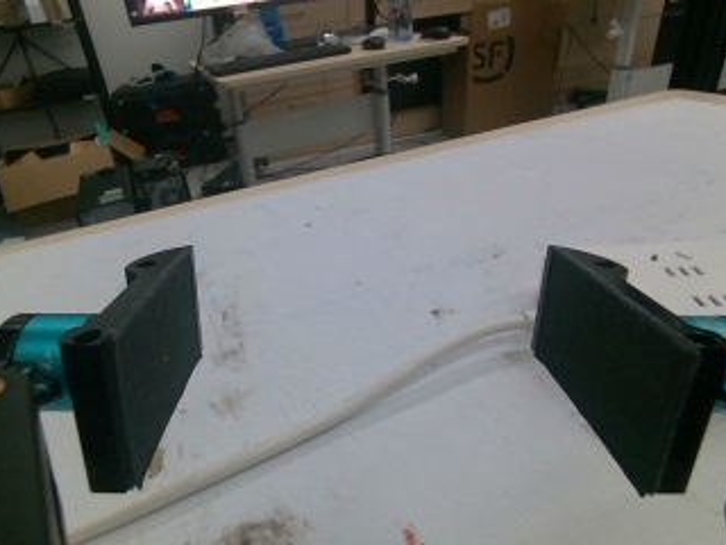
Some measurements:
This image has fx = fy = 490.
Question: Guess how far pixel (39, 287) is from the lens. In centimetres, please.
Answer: around 34.8 cm

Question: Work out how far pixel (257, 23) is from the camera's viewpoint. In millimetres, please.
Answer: around 1694 mm

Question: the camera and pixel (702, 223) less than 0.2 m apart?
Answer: no

